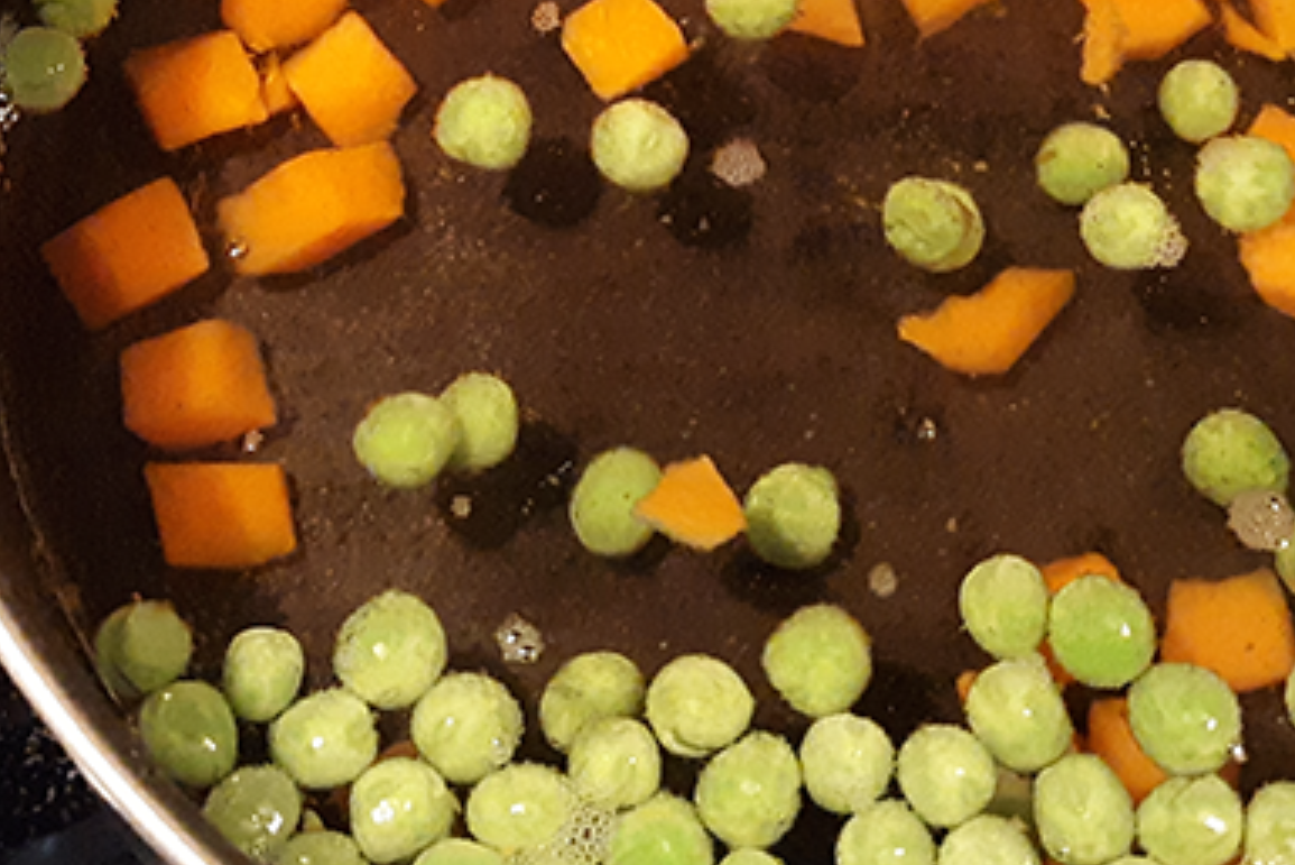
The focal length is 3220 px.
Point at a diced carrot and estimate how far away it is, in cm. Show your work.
Pixel: (990, 321)
Opposite edges: (913, 348), (1071, 287)
Apparent size = sqrt((1071 - 913)^2 + (348 - 287)^2) = 169 px
True size: about 1.6 cm
Depth = focal length * true size / apparent size = 3220 * 1.6 / 169 = 30.5 cm
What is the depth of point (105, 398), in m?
0.299
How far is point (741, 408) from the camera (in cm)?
30.1
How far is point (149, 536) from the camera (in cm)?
29.4
